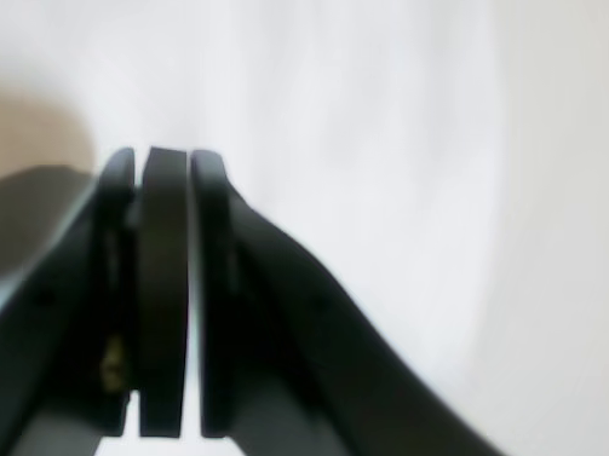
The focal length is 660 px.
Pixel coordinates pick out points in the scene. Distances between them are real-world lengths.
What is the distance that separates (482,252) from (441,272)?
32 millimetres

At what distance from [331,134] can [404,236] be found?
0.201 feet

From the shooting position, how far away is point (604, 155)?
1.362 feet

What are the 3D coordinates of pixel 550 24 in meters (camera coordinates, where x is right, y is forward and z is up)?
(0.121, 0.370, 0.103)

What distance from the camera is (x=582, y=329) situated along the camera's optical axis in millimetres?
404

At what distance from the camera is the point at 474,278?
0.334 meters

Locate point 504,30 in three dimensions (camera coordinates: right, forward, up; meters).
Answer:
(0.092, 0.343, 0.093)

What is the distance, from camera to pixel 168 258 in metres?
0.091

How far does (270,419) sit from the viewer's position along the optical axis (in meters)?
0.085

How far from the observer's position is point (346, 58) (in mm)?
271

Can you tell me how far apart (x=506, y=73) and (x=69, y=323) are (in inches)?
12.16

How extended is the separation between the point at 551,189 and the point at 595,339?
0.320 feet

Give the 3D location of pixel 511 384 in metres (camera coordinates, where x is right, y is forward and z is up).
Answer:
(0.101, 0.356, -0.079)

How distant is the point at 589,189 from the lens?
40.4 centimetres

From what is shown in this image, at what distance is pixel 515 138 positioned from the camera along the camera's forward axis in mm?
354

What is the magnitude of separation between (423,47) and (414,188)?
6.0cm

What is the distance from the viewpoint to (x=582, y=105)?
396 millimetres
